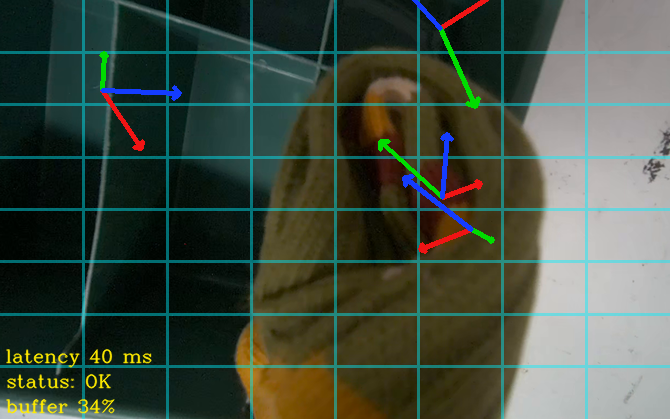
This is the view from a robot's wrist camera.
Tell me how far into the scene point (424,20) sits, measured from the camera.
6.9 inches from the camera.
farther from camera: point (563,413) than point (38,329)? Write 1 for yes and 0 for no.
1
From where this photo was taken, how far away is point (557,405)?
About 9.0 inches.
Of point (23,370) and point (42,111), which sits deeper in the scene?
It's point (42,111).
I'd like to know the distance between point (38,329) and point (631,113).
I'd say 11.5 inches.
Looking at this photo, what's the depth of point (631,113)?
The camera is 7.4 inches from point (631,113).
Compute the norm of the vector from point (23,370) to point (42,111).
About 4.4 inches apart.
